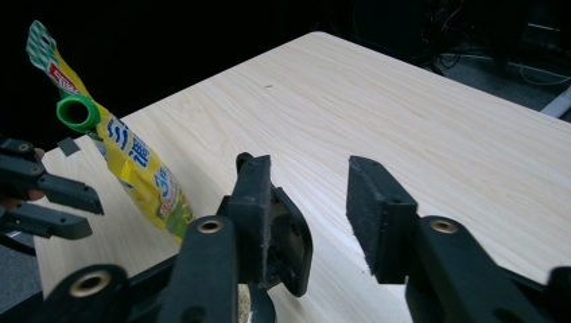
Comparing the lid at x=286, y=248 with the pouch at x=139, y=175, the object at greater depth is the pouch.
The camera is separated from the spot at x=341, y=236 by 11.8 inches.
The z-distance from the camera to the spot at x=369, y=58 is 21.5 inches.
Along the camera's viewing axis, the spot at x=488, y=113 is 16.1 inches out.
